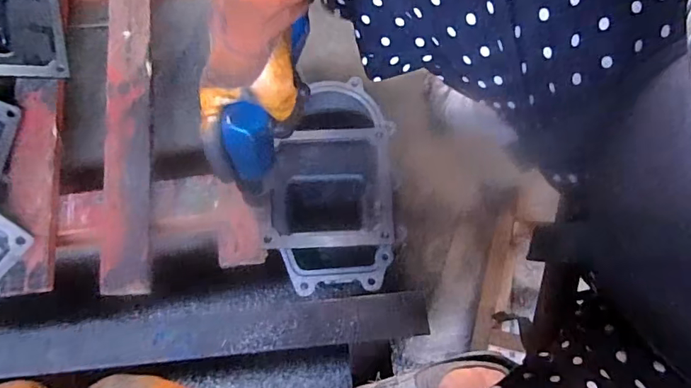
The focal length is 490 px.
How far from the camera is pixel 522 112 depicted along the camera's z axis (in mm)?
405

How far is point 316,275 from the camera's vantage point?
23.11 inches

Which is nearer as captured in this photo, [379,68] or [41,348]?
[379,68]

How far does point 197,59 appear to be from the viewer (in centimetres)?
82.3

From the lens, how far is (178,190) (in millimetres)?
640

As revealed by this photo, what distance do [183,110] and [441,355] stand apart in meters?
0.545

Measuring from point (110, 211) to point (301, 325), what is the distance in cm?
28.3

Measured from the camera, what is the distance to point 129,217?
62.2cm

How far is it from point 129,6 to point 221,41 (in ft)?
1.406

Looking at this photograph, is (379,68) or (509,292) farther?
(509,292)

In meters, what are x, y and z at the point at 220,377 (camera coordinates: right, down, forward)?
(-0.173, 0.253, 0.681)

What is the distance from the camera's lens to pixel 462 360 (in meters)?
0.500

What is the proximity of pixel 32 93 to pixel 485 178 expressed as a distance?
2.132 ft

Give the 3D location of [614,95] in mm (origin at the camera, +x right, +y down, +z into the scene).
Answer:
(202, -74, 368)

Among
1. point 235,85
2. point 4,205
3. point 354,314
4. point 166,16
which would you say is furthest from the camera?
point 166,16

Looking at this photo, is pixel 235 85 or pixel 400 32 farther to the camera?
pixel 400 32

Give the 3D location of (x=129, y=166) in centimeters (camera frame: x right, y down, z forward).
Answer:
(-27.7, -3.6, 63.2)

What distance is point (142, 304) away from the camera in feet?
2.274

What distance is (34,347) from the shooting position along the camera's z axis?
0.573 metres

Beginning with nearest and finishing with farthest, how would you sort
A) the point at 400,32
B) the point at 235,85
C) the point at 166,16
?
the point at 235,85, the point at 400,32, the point at 166,16

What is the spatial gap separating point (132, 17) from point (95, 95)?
0.213 metres

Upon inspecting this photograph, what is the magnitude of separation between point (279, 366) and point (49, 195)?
1.238 ft

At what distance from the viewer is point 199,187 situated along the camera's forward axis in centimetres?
64.1
